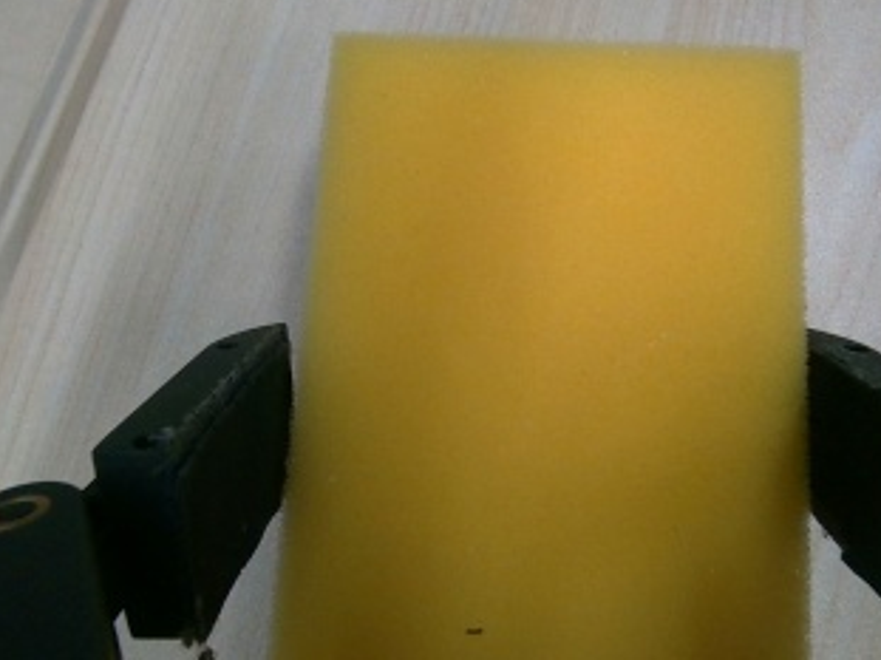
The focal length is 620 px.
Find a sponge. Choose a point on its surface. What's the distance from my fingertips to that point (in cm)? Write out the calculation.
Where the fingertips would meet: pixel (528, 361), depth ≈ 11.4 cm
Sponge: pixel (556, 335), depth ≈ 8.4 cm
Forward = object depth − fingertip depth = 8.4 − 11.4 = -3.0 cm
Right of the fingertips ≈ 0.1 cm
Down from the fingertips ≈ -0.5 cm
Straight-line distance = √(forward² + right² + down²) = √((-3.0)² + 0.1² + (-0.5)²) = 3.0 cm
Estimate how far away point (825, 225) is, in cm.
12.1
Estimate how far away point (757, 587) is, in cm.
7.9
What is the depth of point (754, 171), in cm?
8.7
